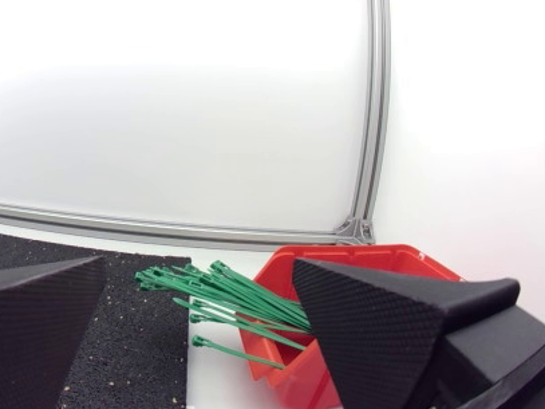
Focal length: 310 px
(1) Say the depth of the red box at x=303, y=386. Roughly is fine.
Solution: about 22 cm
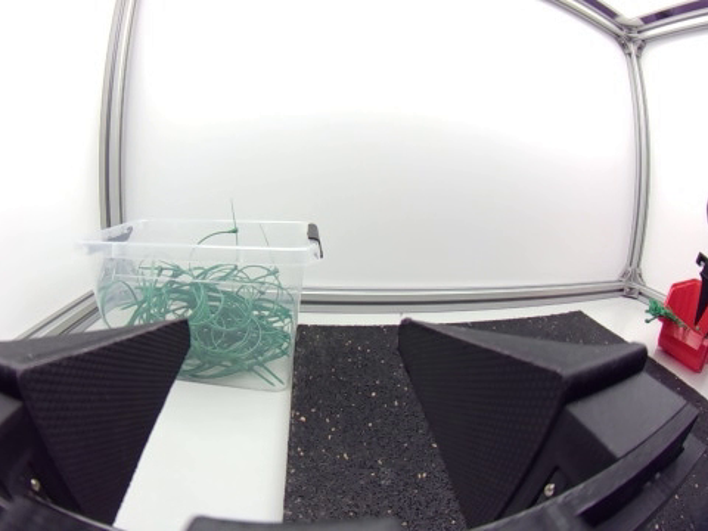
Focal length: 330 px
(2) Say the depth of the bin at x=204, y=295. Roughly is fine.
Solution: about 31 cm
